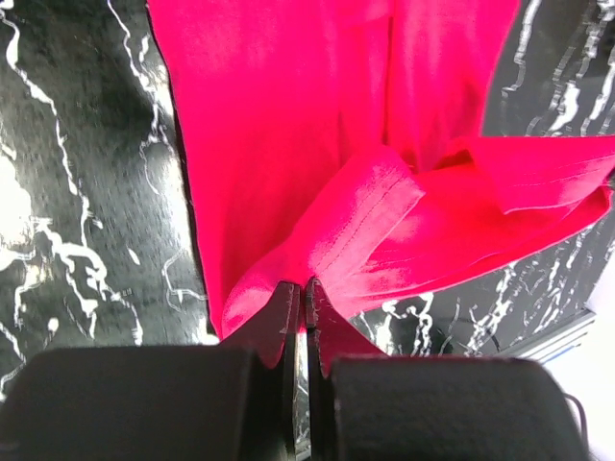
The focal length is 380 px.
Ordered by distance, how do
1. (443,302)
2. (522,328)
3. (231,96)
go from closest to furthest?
1. (231,96)
2. (443,302)
3. (522,328)

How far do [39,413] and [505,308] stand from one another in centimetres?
53.8

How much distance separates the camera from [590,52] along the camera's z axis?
32.1 centimetres

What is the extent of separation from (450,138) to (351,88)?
87 mm

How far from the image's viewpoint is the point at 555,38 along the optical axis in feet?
0.96

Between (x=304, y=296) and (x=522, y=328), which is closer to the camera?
(x=304, y=296)

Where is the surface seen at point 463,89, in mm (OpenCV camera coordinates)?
(106, -99, 255)

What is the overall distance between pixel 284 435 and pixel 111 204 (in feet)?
0.56

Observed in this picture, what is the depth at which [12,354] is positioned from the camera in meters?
0.21

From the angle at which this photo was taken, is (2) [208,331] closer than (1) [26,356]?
No

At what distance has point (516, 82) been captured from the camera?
0.30m

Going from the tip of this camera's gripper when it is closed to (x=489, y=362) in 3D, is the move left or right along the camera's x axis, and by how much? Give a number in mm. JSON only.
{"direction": "right", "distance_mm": 18}

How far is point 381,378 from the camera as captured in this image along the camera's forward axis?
3.2 cm

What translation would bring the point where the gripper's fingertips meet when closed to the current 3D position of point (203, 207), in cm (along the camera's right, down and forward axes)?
(-5.9, -3.4, 6.7)

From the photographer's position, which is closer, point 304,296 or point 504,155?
point 304,296

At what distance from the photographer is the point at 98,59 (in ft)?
0.54

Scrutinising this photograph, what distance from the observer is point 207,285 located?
245 mm

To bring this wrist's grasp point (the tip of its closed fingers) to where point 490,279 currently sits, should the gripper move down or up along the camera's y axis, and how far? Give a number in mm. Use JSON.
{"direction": "down", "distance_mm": 33}

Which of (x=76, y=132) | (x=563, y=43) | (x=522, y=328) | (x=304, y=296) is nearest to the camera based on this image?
(x=304, y=296)

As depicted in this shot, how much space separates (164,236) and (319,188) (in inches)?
3.91

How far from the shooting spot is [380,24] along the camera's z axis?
0.21 meters

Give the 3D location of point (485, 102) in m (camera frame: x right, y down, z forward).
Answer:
(0.126, -0.094, 0.266)

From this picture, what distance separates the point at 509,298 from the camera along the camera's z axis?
474mm

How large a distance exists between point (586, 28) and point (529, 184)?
207mm

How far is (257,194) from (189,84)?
0.07m

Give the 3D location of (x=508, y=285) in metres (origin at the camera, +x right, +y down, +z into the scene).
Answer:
(0.244, 0.063, 0.455)

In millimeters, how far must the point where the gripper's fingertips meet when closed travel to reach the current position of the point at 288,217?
99
